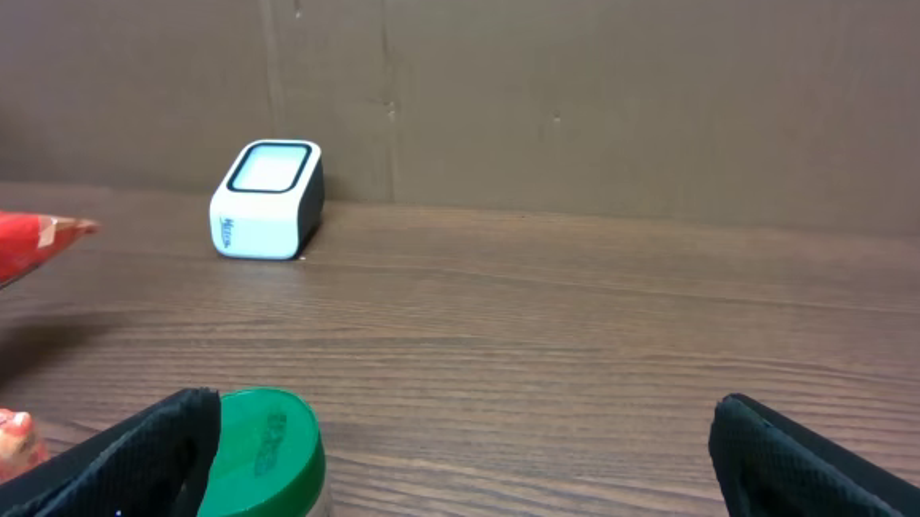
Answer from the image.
1. Looking at the wrist feed, should the fingers be moved up or down to point at the green lid at pixel (268, 471)? Answer in JSON.
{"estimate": "down"}
2. If the gripper moves 3cm in the direction it points, is it still short of the green lid at pixel (268, 471), or not? Answer in JSON.
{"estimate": true}
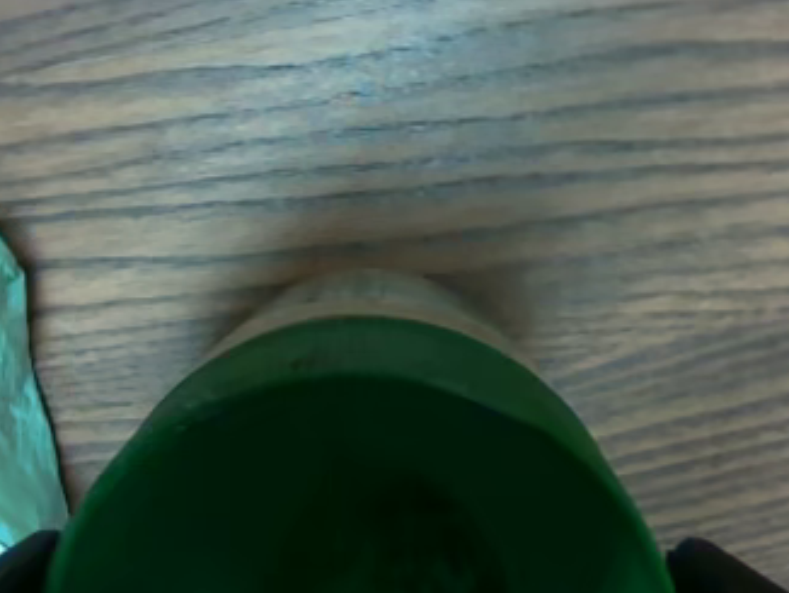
3. Looking at the wrist feed, should the fingers be moved up or down to point at the green lid at pixel (354, 553)? Answer in JSON.
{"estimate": "up"}
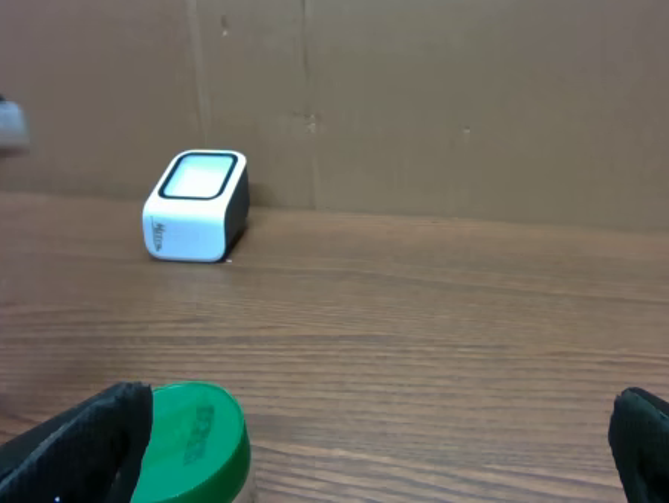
4. Looking at the wrist feed, should the fingers be moved up or down to point at the green lid at pixel (196, 460)? Answer in JSON.
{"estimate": "down"}
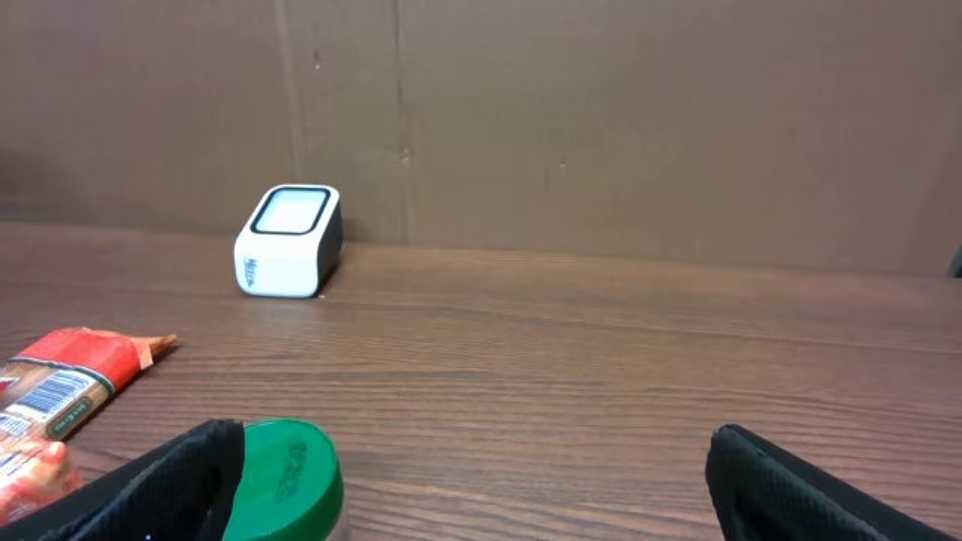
5. Looking at the wrist feed, should the fingers be moved up or down to point at the green lid at pixel (289, 498)? Answer in JSON.
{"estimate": "down"}
